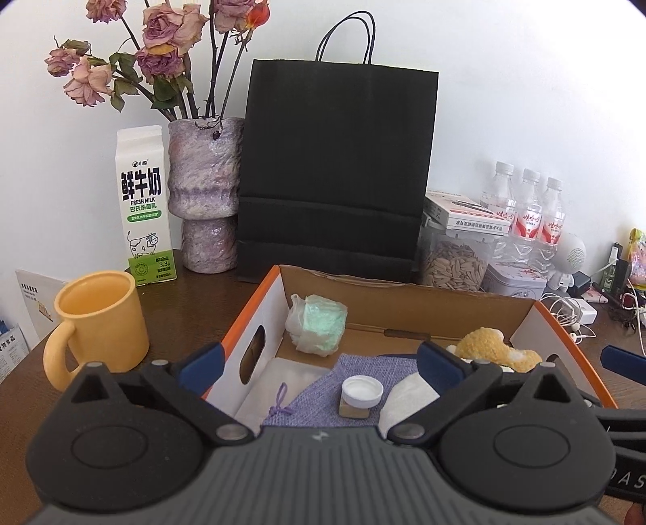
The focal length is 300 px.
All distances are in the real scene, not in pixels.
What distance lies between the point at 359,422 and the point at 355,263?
0.262 metres

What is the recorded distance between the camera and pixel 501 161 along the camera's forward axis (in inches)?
16.72

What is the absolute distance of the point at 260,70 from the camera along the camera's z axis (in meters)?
0.339

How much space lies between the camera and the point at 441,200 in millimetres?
404

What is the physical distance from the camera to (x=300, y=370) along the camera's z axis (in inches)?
9.01

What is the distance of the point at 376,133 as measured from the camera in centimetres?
35.8

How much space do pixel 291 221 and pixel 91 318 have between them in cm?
28.6

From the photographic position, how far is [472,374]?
0.082 metres

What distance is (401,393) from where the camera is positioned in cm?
20.0

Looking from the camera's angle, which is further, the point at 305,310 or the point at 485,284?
the point at 485,284

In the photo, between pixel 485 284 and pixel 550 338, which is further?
pixel 485 284

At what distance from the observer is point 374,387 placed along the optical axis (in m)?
0.208

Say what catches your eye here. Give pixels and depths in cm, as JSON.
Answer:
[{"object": "purple cloth pouch", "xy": [323, 398], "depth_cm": 20.2}, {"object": "milk carton", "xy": [145, 206], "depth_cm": 36.6}, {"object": "open cardboard box", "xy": [404, 301], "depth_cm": 33.4}, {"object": "black paper bag", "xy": [335, 174], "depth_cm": 38.7}, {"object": "yellow mug", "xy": [101, 319], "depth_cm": 21.5}, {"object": "small white-capped jar", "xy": [361, 398], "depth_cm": 19.8}]

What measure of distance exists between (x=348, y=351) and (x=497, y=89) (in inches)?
19.72

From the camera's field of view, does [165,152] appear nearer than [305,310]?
No

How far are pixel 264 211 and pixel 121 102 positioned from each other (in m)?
0.273

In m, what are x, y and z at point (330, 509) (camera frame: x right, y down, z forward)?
(0.002, 0.039, 0.038)

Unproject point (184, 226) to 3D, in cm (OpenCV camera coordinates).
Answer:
(-21.8, -6.9, 44.2)
